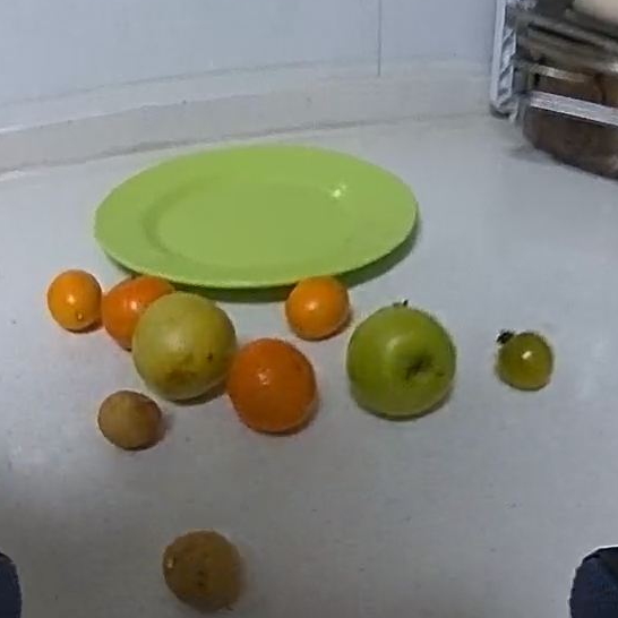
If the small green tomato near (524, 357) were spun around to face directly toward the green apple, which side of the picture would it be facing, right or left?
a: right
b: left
b
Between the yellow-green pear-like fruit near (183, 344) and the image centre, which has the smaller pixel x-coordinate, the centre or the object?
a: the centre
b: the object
b
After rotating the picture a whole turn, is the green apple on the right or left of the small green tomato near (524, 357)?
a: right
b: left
b
